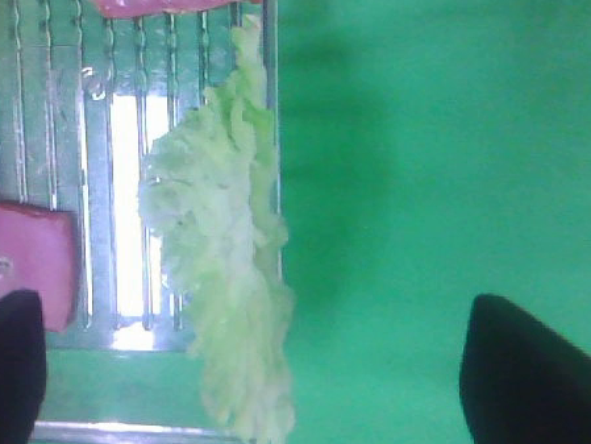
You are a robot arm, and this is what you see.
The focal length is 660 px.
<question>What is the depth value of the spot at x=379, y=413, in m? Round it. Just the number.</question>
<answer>0.23</answer>
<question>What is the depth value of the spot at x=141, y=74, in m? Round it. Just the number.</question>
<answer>0.22</answer>
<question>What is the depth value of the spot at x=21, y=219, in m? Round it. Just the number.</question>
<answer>0.22</answer>
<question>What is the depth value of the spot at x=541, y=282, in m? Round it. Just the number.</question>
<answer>0.22</answer>
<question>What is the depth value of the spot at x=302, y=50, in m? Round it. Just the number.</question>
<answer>0.21</answer>
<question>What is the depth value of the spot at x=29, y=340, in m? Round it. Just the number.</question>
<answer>0.11</answer>
